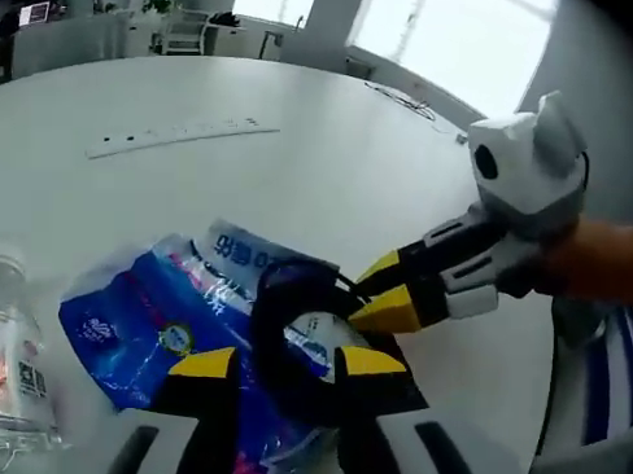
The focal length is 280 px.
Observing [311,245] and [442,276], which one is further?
[311,245]

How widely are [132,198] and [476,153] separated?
28.0cm

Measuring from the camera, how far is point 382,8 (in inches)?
74.29

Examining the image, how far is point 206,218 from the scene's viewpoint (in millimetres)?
227

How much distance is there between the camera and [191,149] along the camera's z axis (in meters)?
0.29

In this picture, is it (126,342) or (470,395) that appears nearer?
(126,342)

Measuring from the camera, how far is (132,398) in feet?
0.28

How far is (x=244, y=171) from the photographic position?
29.8 cm

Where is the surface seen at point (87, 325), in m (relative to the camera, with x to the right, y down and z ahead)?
(-0.103, 0.043, 0.088)

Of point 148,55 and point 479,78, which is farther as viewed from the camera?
point 148,55

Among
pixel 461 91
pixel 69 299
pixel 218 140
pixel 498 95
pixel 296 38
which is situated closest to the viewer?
pixel 69 299

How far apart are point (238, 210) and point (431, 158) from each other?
1.812ft

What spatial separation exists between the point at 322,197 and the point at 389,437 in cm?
27.7

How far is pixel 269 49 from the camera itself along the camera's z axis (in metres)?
2.51

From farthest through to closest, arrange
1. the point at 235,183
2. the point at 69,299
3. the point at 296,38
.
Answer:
the point at 296,38 > the point at 235,183 > the point at 69,299

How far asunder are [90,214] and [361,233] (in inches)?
10.60

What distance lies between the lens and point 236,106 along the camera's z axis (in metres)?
0.44

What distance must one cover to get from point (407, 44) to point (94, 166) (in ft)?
8.58

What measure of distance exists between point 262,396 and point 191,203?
18.3 centimetres

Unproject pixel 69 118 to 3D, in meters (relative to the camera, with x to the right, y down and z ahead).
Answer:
(-0.367, -0.180, 0.254)

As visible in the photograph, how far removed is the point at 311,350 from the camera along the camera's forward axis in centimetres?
16.1

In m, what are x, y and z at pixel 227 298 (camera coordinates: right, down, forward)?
(-0.055, 0.039, 0.161)

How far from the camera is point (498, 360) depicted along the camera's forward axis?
228 mm
